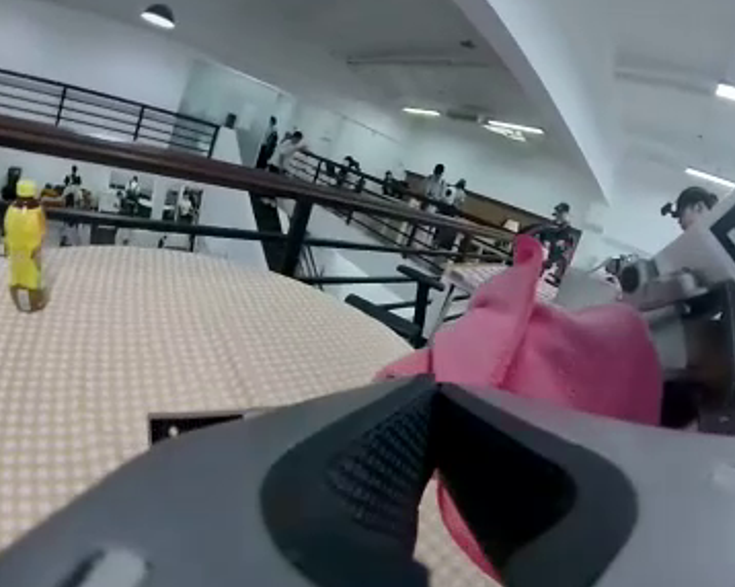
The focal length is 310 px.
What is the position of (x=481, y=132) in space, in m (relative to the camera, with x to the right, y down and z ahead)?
(2.271, -3.288, 5.447)

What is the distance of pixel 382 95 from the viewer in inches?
240.11

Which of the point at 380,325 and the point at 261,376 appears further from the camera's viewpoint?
the point at 380,325

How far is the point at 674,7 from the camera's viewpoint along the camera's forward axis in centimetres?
125.0

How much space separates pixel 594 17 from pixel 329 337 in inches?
155.21

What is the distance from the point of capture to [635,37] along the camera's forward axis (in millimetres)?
1967

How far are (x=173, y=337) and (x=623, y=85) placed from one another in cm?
558.8

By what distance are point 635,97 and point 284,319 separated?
5686 millimetres

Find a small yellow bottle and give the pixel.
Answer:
(25,249)

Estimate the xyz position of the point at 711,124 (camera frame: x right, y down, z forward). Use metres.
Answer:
(5.045, -2.302, 2.361)

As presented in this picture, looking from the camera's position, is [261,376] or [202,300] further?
[202,300]

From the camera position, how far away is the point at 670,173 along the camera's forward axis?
3.889 m

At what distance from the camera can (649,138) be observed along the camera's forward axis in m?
3.751

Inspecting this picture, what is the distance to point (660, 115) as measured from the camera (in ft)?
9.844

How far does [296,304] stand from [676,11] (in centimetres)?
424.0

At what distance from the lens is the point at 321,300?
1.981 ft

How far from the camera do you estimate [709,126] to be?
7.955ft
